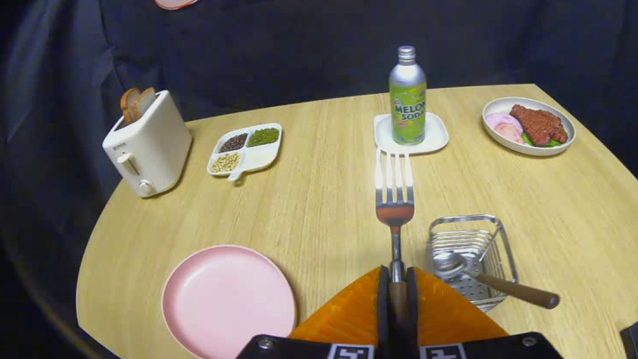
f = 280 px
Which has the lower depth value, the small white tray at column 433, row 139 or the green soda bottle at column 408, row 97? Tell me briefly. The green soda bottle is the nearer one.
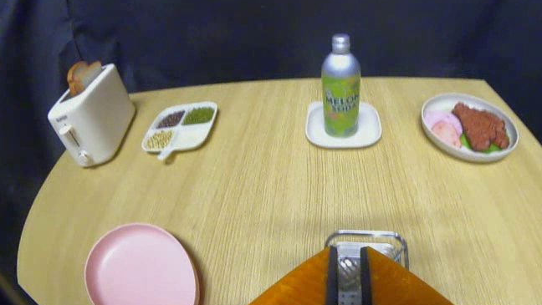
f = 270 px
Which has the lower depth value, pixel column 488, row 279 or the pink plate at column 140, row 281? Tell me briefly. Pixel column 488, row 279 is the nearer one.
